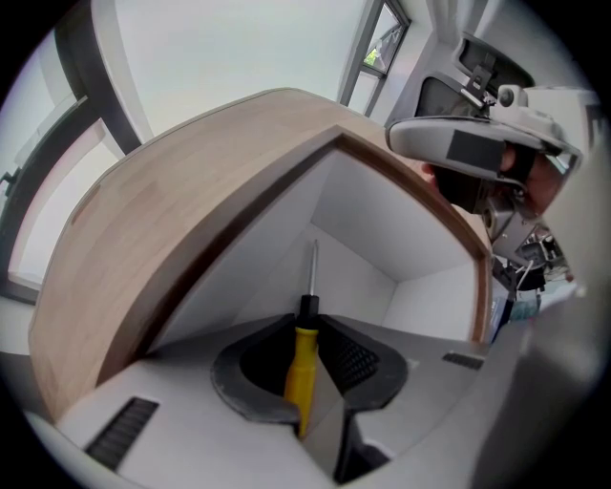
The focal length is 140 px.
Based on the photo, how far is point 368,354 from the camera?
49mm

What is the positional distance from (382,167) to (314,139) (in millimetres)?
37

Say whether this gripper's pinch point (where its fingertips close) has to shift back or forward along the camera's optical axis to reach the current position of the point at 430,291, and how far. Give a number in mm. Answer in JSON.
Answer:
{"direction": "back", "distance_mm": 26}

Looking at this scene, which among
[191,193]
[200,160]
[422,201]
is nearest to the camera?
[422,201]

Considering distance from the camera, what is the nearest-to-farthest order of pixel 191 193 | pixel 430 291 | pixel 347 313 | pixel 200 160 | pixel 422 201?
1. pixel 422 201
2. pixel 430 291
3. pixel 347 313
4. pixel 191 193
5. pixel 200 160

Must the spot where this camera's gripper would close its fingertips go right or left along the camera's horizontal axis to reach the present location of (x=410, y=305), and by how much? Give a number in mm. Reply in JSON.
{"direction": "right", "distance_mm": 77}

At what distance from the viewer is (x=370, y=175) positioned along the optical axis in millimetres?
69

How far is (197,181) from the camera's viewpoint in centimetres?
15.1

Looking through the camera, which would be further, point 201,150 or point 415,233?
point 201,150

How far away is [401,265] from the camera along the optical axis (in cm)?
10.9

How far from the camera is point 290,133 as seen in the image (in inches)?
8.57

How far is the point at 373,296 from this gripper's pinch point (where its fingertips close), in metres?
0.059

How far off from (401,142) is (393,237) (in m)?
0.067

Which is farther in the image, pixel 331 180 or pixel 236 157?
pixel 236 157

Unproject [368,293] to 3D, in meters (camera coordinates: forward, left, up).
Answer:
(0.125, -0.060, -0.047)

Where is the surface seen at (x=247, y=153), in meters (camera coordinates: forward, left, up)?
(0.182, 0.083, 0.132)

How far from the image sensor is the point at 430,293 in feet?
0.272

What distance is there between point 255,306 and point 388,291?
0.124 m

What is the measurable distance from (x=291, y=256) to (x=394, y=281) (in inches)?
4.25

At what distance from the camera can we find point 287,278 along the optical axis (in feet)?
0.393

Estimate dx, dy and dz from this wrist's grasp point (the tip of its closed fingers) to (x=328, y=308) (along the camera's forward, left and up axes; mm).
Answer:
(5, -12, -2)

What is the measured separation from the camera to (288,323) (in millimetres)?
88

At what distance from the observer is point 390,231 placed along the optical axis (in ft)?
0.301

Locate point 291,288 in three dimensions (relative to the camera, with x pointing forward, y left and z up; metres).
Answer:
(0.117, 0.011, -0.038)

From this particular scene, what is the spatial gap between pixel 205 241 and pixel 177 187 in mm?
188

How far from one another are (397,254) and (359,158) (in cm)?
8.0
